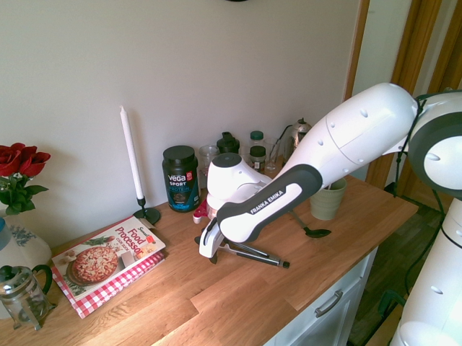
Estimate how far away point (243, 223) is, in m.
0.575
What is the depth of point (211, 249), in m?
0.723
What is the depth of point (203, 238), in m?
0.704
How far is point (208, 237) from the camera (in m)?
0.714
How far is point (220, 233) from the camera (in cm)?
76.3
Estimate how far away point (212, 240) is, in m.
0.713
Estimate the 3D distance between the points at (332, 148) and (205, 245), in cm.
40.6
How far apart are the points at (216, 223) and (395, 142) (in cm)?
45.6
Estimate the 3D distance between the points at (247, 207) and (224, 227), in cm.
7.6
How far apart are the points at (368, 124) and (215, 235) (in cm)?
44.2
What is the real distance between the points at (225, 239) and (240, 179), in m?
0.311
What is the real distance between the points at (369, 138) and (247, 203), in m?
0.241
